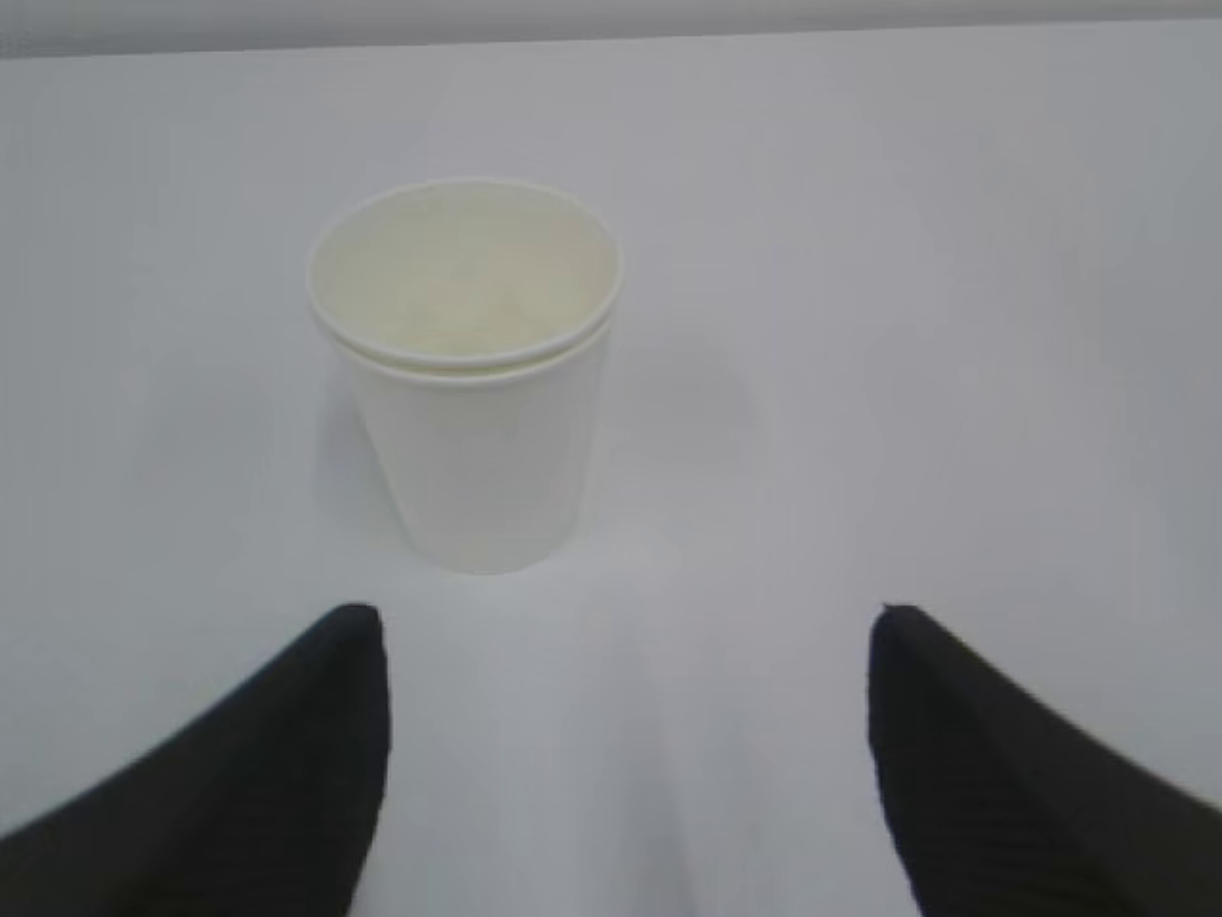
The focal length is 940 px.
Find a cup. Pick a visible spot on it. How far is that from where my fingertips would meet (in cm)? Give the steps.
Where the fingertips would meet: at (629, 674), depth: about 12.0 cm
Cup: at (464, 295), depth: about 25.4 cm
Ahead = object depth - fingertip depth = 25.4 - 12.0 = 13.4 cm
Right of the fingertips: about -4.2 cm
Down from the fingertips: about -6.7 cm
Total distance = sqrt(ahead^2 + right^2 + down^2) = sqrt(13.4^2 + (-4.2)^2 + (-6.7)^2) = 15.6 cm
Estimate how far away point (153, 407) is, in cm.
32.0
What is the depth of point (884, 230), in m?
0.407
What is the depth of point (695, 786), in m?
0.232
